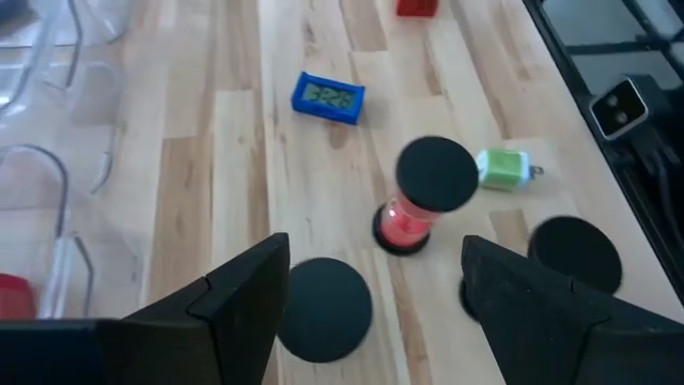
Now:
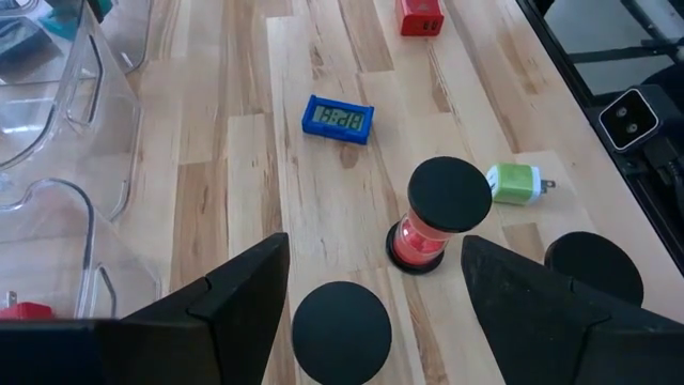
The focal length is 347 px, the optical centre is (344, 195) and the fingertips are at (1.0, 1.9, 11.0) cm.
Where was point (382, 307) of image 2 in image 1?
[366, 289]
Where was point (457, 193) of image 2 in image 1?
[446, 174]
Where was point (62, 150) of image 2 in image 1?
[37, 115]
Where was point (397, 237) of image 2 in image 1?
[383, 219]
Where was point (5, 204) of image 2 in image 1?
out of view
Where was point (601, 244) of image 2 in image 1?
[585, 229]
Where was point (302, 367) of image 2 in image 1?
[283, 342]
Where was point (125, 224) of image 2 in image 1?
[106, 196]
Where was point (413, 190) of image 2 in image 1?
[401, 171]
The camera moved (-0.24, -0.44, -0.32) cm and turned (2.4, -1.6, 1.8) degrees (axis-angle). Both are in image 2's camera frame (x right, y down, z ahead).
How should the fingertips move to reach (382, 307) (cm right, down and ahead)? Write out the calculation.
In image 1: (366, 289)
Lens distortion: small
Corrected for the turn = (366, 289) rotated by (-2.4, 1.6, -1.8) degrees = (379, 304)
Parallax in x = 379 - 382 = -3 px, too small to triangulate
Depth ~ 16.2 cm
Right of the camera = (x - centre x) * depth / focal length = (382 - 344) * 16.2 / 347 = 1.8 cm
Down from the camera = (y - centre y) * depth / focal length = (307 - 195) * 16.2 / 347 = 5.2 cm
From the fingertips = (right, down, depth) - fingertips = (1.8, 5.2, 16.2) - (1.0, 1.9, 11.0) = (0.8, 3.3, 5.2) cm
Between the fingers? no
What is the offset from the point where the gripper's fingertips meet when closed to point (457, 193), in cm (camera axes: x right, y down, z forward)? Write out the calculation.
In image 1: (446, 174)
Lens distortion: small
Corrected for the turn = (446, 174) rotated by (-2.4, 1.6, -1.8) degrees = (456, 185)
Parallax in y = 185 - 193 = -8 px, too small to triangulate
Depth ~ 19.2 cm
Right of the camera = (x - centre x) * depth / focal length = (457 - 344) * 19.2 / 347 = 6.3 cm
Down from the camera = (y - centre y) * depth / focal length = (193 - 195) * 19.2 / 347 = -0.1 cm
From the fingertips = (right, down, depth) - fingertips = (6.3, -0.1, 19.2) - (1.0, 1.9, 11.0) = (5.3, -2.0, 8.2) cm
Between the fingers? no
